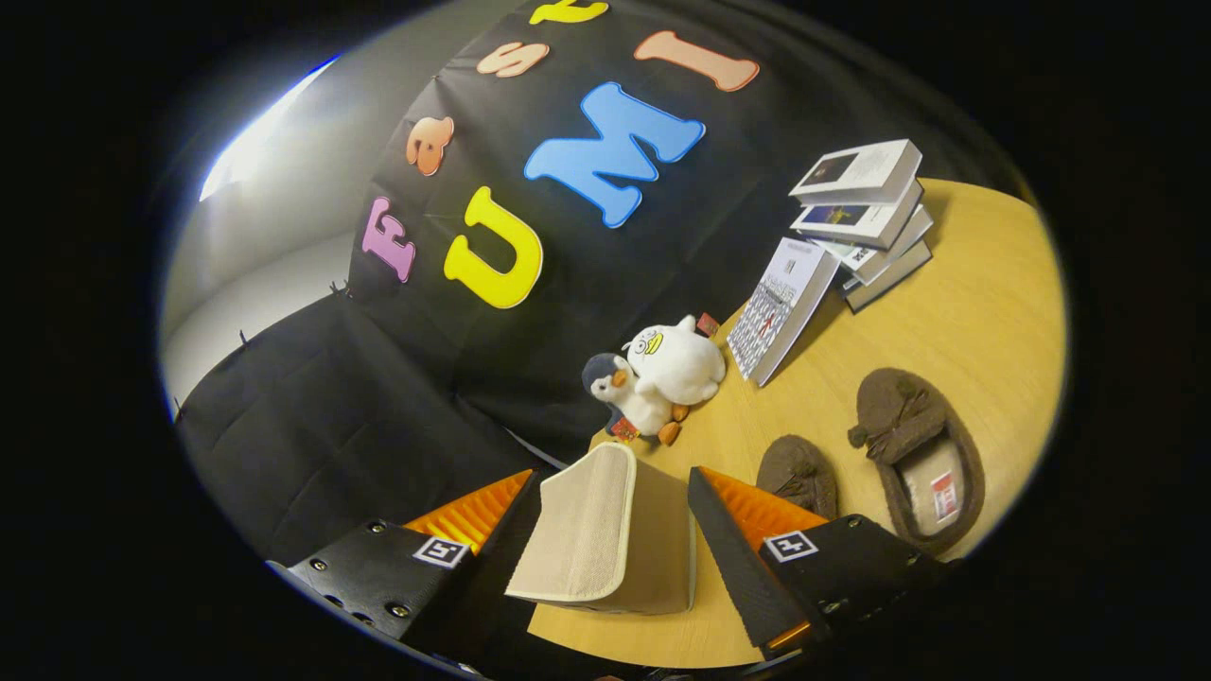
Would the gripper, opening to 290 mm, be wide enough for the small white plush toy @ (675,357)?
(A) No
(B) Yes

B

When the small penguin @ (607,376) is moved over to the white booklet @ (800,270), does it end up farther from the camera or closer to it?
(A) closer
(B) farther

A

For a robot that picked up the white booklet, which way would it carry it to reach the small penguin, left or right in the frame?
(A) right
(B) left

B

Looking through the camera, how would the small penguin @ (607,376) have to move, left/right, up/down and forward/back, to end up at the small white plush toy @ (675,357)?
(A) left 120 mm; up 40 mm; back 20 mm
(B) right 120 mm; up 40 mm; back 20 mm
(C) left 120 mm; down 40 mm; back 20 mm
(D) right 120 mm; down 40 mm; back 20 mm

B

